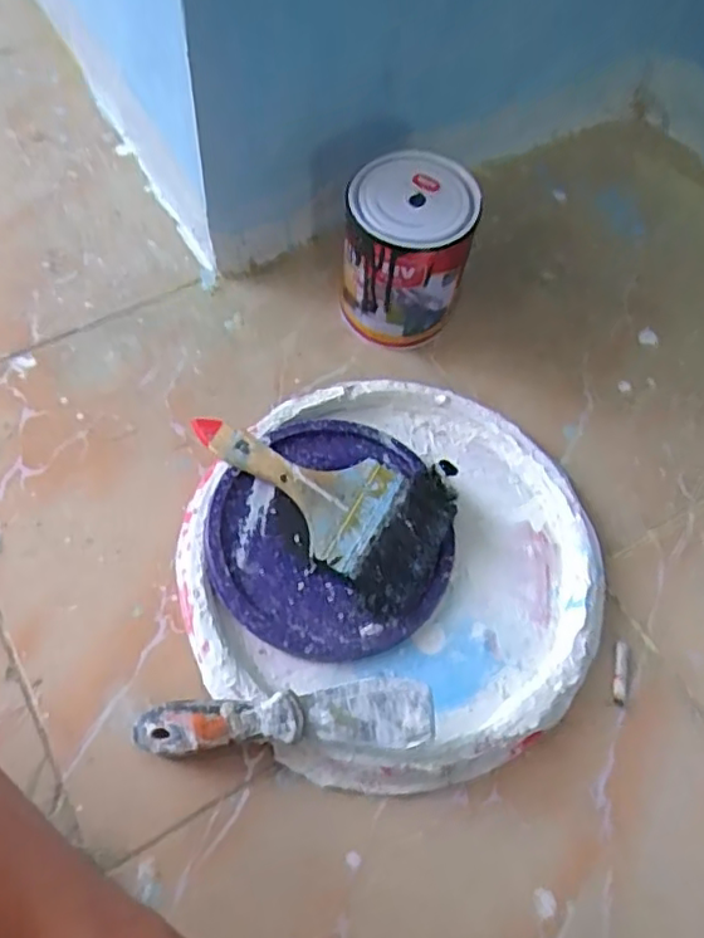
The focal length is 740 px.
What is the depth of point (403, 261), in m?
0.580
